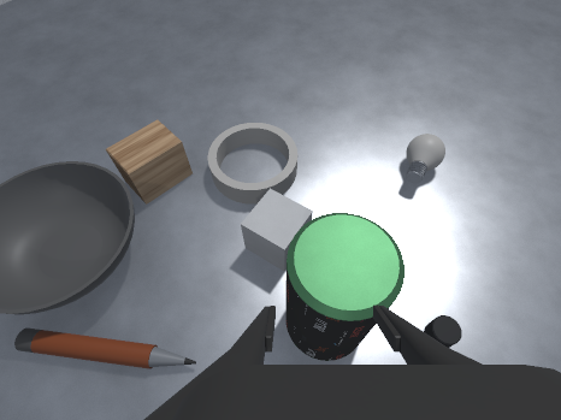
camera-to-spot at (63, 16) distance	56 centimetres
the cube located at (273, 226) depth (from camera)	29 centimetres
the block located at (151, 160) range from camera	33 centimetres
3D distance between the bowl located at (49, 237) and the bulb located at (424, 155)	38 centimetres
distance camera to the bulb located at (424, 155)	35 centimetres
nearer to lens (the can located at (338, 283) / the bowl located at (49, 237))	the can
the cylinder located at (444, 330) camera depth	27 centimetres
